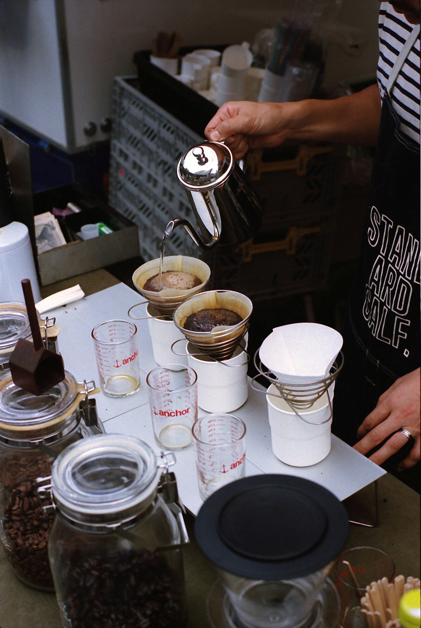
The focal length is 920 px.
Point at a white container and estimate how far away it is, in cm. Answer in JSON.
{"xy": [299, 431], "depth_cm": 99.5}
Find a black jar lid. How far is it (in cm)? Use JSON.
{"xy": [271, 527], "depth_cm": 76.8}
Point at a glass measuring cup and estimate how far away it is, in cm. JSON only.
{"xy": [218, 451], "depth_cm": 96.1}
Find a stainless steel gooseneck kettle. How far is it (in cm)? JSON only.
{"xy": [217, 196], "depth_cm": 115.8}
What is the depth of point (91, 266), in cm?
153.4
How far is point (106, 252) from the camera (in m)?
1.545
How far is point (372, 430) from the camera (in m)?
1.076
